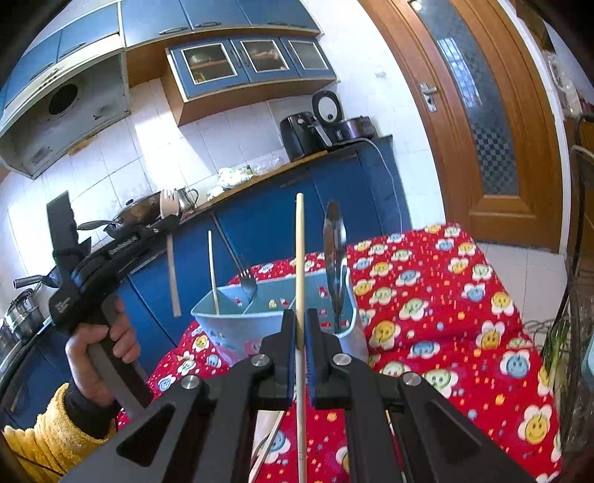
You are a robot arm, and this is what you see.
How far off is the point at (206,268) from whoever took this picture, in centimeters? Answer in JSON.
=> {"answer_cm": 77.3}
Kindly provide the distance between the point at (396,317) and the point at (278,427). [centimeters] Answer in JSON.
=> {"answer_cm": 19.0}
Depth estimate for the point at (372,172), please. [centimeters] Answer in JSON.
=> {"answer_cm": 122.7}
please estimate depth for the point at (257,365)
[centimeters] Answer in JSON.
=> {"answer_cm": 7.2}
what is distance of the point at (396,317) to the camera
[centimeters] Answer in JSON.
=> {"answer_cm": 26.2}
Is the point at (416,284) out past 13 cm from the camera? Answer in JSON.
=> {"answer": true}
